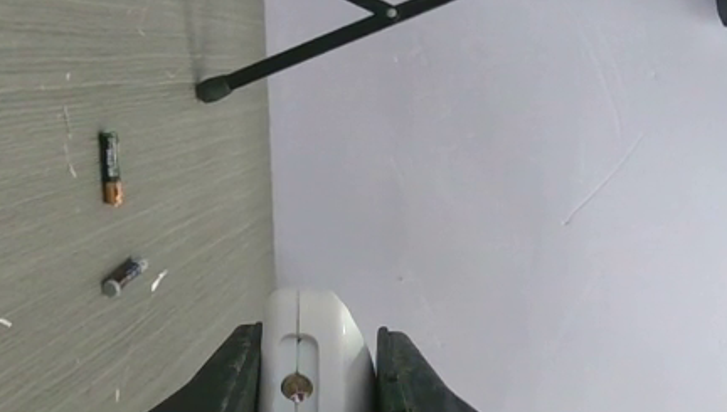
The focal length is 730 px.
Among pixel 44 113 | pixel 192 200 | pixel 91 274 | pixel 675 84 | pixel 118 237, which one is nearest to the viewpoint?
pixel 44 113

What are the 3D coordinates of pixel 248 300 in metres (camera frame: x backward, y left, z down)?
(-0.693, 0.112, 0.091)

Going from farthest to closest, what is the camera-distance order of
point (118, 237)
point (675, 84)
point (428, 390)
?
point (675, 84)
point (118, 237)
point (428, 390)

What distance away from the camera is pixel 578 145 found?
0.75 meters

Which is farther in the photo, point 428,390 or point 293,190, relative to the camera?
point 293,190

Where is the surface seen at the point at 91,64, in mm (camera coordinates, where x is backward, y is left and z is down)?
(-414, 156, -81)

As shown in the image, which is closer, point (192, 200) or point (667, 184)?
point (192, 200)

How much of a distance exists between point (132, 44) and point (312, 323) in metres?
0.39

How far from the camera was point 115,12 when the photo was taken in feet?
1.45

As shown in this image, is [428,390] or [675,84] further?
[675,84]

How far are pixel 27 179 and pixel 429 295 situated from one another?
0.52 m

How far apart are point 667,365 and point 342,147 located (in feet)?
1.37

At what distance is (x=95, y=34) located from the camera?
1.378 feet

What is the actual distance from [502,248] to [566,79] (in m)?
0.18

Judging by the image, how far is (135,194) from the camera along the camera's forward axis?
1.538 ft

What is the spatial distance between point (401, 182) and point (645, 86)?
0.26m

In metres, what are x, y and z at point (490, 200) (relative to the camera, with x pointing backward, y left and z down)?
(-0.775, -0.132, -0.004)

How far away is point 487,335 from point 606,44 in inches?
12.78

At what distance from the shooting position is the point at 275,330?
0.12 m

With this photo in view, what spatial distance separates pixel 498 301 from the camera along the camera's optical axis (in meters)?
0.79

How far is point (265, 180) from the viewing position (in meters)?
0.75

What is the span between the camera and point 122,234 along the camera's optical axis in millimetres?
448

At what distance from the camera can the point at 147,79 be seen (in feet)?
1.59
